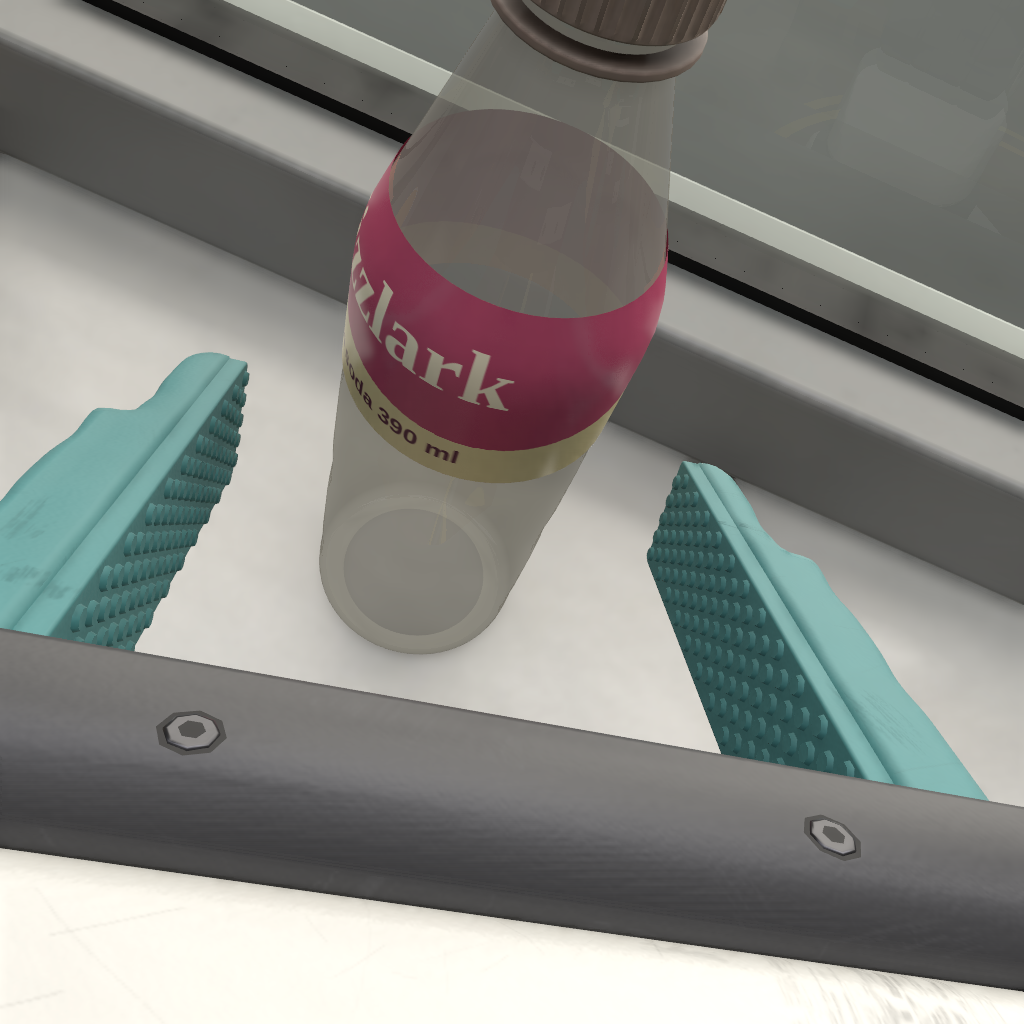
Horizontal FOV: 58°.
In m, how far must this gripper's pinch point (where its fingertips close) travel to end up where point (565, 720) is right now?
0.105

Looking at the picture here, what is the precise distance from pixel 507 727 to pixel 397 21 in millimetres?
2295

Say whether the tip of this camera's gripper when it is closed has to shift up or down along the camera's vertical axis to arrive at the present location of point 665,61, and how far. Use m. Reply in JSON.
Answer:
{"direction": "up", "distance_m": 0.049}

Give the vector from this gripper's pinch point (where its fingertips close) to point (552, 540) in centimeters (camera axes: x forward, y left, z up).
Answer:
(10.3, -2.3, -1.8)

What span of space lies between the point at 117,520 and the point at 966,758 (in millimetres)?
267

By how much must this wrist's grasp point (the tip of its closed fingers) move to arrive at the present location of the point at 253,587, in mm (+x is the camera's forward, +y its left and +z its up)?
(73, 62, -30)

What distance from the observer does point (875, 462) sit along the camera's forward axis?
0.287 m

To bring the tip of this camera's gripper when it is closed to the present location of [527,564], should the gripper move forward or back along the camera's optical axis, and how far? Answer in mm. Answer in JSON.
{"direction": "forward", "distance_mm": 97}

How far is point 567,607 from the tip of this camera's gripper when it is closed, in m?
0.104

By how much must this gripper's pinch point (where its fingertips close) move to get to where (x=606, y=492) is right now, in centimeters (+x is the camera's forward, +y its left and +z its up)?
(11.7, -4.2, -0.3)

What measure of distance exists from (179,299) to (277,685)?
0.258 metres

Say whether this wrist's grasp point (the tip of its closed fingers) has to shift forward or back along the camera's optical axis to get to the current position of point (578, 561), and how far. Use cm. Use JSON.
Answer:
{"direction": "forward", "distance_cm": 10.2}

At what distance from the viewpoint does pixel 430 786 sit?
0.067 m

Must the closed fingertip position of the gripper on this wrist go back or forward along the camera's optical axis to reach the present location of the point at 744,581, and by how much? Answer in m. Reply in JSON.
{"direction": "back", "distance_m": 0.042}

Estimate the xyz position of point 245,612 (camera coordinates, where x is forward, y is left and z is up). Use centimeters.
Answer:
(25.4, 7.4, -2.8)

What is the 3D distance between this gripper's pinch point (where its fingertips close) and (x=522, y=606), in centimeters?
9.8

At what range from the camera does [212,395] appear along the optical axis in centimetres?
15.4

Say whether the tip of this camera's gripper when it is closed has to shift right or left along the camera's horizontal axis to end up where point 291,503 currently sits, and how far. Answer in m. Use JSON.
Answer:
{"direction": "left", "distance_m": 0.055}

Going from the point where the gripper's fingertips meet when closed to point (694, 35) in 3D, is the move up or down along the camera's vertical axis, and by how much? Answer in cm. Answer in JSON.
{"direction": "up", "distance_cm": 5.1}

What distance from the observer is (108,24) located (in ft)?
0.931
